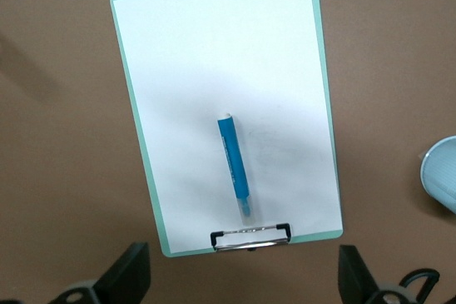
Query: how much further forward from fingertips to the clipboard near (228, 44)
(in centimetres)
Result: Still 20.4 cm.
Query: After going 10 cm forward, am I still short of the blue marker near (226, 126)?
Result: yes
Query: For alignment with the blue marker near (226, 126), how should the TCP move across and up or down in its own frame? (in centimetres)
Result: Go 3.3 cm left and 4.8 cm up.
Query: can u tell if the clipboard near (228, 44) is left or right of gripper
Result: left
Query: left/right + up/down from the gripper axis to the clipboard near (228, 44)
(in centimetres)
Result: It's 3.1 cm left and 13.6 cm up.
